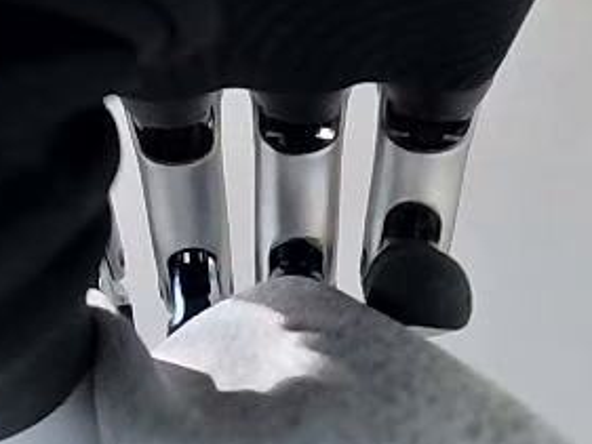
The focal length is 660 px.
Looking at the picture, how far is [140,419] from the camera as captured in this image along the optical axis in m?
0.096

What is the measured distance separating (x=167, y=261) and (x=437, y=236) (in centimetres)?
5.8

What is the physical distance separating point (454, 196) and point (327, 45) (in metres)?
0.049

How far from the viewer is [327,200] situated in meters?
0.141

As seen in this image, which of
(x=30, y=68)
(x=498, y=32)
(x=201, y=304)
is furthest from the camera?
(x=201, y=304)

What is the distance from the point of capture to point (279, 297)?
0.122m

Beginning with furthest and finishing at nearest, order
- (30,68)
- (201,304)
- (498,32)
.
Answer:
(201,304), (498,32), (30,68)

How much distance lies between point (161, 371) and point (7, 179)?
1.93 inches

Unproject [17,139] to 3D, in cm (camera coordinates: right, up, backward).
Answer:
(-2.6, 0.7, -6.3)

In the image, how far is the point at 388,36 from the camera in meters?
0.090

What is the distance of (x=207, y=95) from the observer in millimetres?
114

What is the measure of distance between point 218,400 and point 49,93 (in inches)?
2.14

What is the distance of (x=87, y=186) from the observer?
7.4 cm

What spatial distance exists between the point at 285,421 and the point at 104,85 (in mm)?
53

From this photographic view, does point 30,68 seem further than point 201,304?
No

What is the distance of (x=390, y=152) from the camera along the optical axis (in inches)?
5.14

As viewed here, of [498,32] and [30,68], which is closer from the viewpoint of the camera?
[30,68]

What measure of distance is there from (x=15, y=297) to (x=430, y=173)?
0.084 meters

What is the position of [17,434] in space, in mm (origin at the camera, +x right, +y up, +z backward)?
(-38, -29, -87)

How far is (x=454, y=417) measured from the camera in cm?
9.3

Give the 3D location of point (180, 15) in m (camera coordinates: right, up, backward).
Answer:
(-0.012, 0.021, -0.074)

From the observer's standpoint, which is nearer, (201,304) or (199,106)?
(199,106)

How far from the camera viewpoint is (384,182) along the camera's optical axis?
13.7 cm
